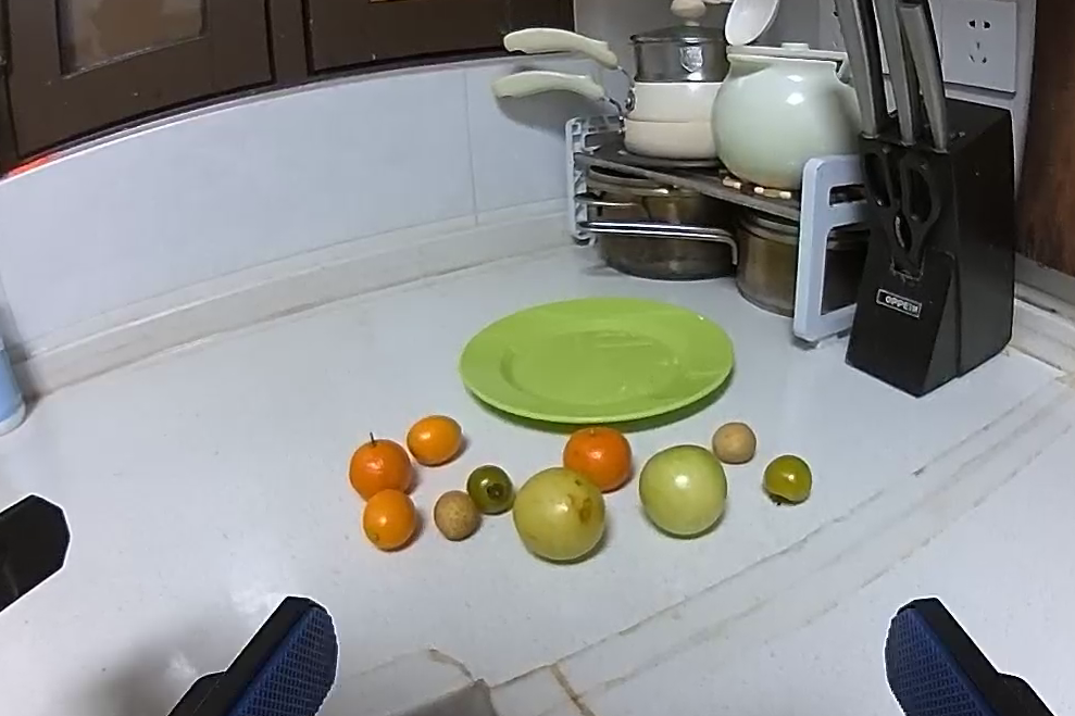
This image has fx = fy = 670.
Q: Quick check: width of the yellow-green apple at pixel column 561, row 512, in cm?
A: 4.9
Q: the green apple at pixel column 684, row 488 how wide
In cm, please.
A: 4.8
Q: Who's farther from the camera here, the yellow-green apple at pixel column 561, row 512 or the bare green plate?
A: bare green plate
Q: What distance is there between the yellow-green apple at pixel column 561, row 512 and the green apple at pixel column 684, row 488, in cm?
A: 6.6
